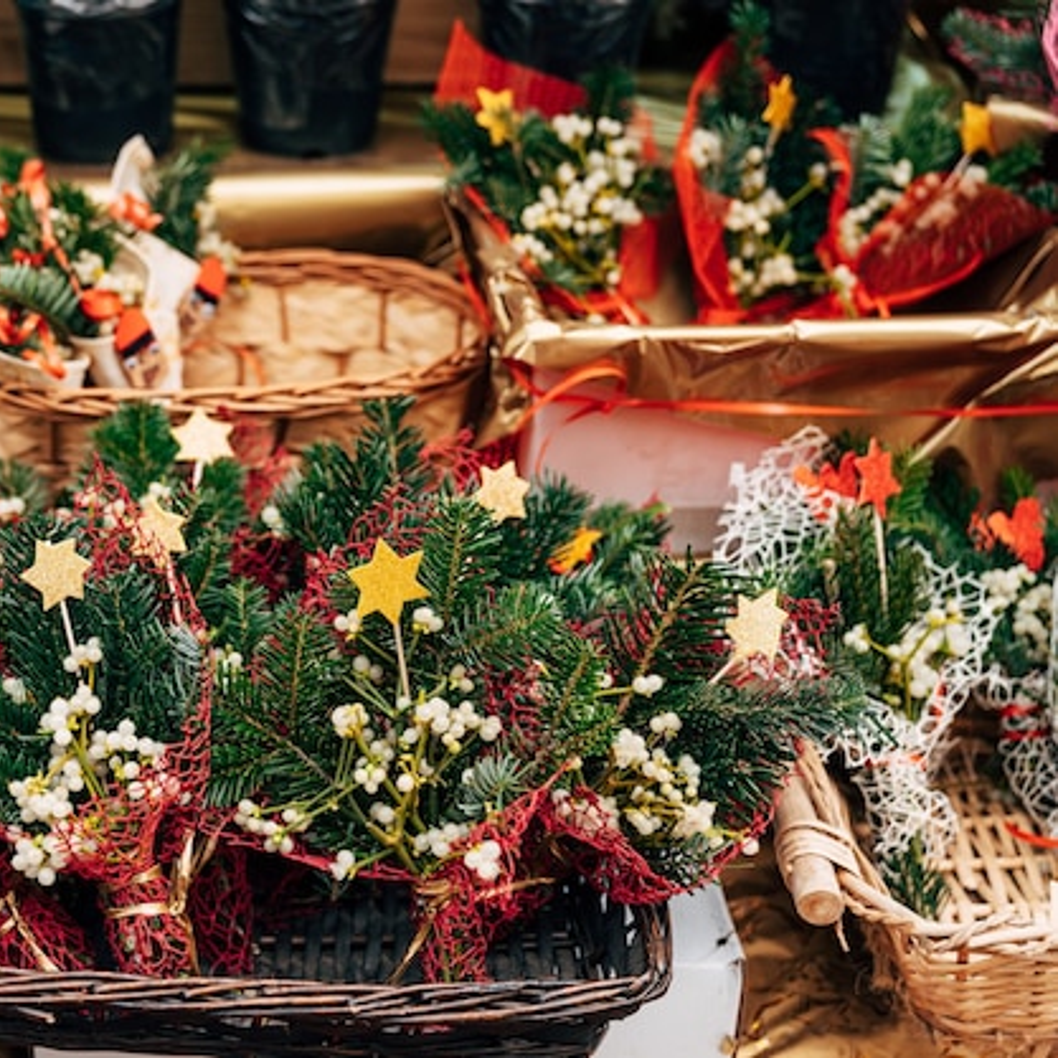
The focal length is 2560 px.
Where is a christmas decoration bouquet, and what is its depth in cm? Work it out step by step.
Position in the image: (501, 691)
Opposite edges: (211, 640), (825, 731)
Span in the image = sqrt((825 - 211)^2 + (731 - 640)^2) = 621 px
Real span ≈ 32.0 cm
Distance from the camera = focal length * real span / span in the image = 2560 * 32.0 / 621 = 131.9 cm
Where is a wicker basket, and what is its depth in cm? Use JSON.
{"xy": [260, 361], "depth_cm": 181.9}
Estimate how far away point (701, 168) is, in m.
1.711
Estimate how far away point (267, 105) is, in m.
1.838
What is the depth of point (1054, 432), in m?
1.624
